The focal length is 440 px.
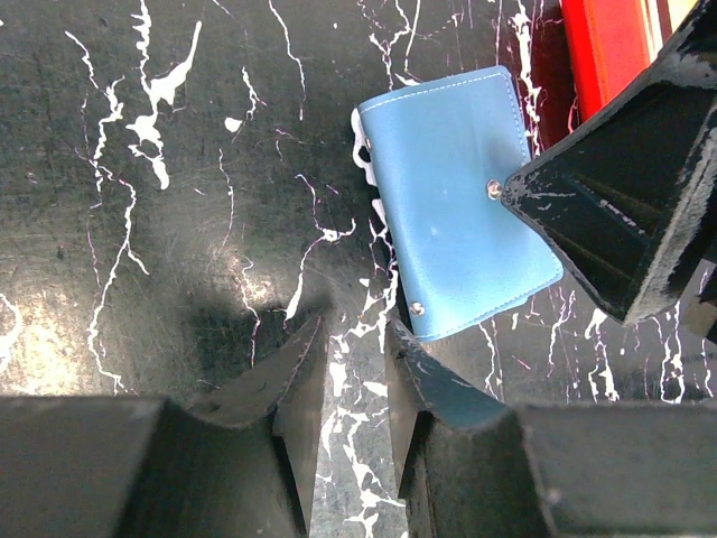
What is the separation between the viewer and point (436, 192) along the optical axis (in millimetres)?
184

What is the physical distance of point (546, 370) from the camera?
9.20 inches

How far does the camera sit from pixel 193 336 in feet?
0.535

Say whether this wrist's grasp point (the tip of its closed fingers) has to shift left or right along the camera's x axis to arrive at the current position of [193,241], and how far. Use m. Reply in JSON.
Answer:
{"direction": "left", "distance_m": 0.060}

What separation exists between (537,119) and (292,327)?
0.168 m

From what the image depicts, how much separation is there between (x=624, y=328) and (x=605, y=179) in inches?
6.47

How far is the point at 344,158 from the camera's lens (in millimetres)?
187

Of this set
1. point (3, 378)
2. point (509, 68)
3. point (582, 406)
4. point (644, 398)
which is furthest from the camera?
point (644, 398)

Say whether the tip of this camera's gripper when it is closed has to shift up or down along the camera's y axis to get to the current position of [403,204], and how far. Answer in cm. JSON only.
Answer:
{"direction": "up", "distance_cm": 4.7}

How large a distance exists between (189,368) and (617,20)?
0.239m

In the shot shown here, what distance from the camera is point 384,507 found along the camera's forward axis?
19.6 centimetres

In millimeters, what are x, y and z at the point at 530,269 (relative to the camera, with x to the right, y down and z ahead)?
(78, -2, 200)

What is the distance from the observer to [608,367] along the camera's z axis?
254mm

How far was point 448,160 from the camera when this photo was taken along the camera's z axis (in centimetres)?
18.6

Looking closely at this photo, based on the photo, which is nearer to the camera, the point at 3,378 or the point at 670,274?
the point at 670,274

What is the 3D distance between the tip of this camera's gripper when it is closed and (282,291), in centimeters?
4.2

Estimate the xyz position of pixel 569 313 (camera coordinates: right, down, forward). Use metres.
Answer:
(0.116, 0.022, 0.241)

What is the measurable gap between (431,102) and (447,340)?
0.107 m

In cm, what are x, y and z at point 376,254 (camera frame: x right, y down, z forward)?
(0.7, -0.8, 19.3)

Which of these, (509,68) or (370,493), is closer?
(370,493)

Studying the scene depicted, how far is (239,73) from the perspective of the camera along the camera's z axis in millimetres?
169

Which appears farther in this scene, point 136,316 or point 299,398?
point 136,316

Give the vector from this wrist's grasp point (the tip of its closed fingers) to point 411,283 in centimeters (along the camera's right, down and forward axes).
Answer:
(2.3, -1.5, 3.3)

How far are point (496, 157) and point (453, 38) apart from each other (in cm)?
6.5

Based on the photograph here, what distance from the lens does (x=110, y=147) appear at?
152 mm

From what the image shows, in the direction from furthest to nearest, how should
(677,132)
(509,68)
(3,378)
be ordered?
(509,68)
(3,378)
(677,132)

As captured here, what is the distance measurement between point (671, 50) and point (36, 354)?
20.1 centimetres
